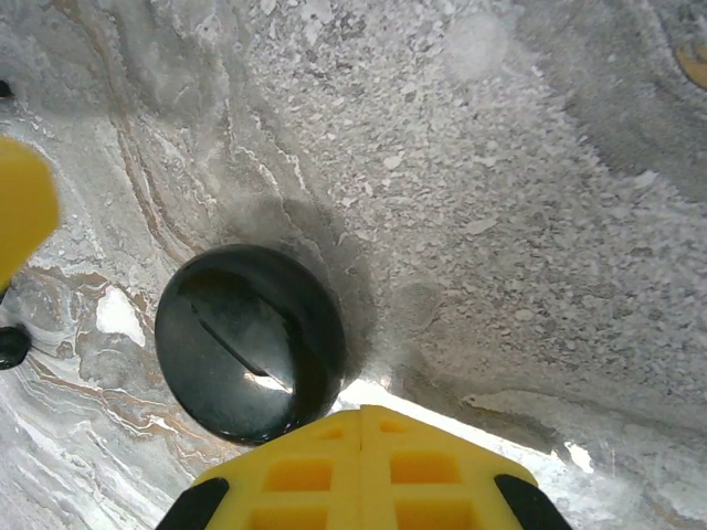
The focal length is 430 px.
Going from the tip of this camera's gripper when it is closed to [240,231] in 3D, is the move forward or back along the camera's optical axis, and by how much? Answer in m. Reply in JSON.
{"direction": "forward", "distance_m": 0.019}

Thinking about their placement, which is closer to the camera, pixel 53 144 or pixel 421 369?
pixel 421 369

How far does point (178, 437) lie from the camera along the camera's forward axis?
5.44 inches

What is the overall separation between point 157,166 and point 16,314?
0.308ft

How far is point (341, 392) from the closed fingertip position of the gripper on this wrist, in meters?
0.018

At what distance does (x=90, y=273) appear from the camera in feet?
0.454

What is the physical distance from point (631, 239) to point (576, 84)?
30 millimetres

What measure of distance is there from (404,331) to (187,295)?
50mm

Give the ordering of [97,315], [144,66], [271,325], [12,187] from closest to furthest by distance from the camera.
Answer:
[12,187] → [271,325] → [144,66] → [97,315]

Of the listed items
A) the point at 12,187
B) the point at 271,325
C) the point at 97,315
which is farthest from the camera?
the point at 97,315

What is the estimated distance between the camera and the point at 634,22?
7.2 cm

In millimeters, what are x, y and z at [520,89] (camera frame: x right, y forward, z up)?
(31, 81, 33)

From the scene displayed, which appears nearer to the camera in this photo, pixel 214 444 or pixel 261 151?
pixel 261 151

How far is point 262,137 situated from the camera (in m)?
0.104

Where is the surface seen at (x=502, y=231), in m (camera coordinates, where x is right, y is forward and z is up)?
(0.030, 0.087, 0.007)

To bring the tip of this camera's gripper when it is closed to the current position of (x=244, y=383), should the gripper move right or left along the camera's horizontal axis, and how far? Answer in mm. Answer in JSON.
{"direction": "left", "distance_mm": 25}

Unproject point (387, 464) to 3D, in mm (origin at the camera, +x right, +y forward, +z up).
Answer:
(5, 67, -31)

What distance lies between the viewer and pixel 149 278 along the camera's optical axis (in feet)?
0.421

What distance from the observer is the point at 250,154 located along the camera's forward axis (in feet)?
0.348

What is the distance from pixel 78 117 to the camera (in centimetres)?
12.6

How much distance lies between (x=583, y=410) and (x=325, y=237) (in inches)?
2.64

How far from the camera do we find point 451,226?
9.1 centimetres

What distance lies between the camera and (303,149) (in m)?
0.100

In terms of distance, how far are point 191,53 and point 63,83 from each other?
1.92 inches

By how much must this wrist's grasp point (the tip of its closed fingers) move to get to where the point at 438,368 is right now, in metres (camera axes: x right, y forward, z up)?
(0.018, 0.006, 0.012)

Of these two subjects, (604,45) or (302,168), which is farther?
(302,168)

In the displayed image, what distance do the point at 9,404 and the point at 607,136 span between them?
224mm
